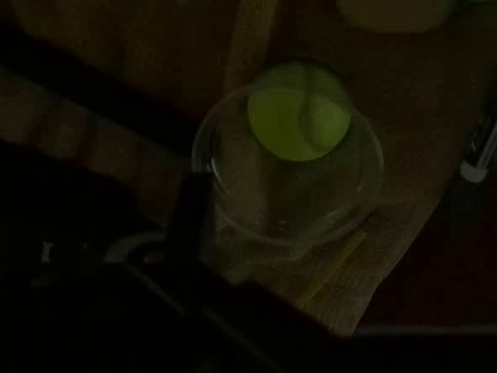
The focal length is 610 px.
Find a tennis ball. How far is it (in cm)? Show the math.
Position in the image: (297, 112)
Endpoints: (285, 64), (310, 160)
Apparent size = sqrt((310 - 285)**2 + (160 - 64)**2) = 99 px
True size ~ 5.7 cm
Depth = focal length * true size / apparent size = 610 * 5.7 / 99 = 35.1 cm
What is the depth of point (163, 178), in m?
0.446
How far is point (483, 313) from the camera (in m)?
0.473
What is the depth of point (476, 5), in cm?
35.4
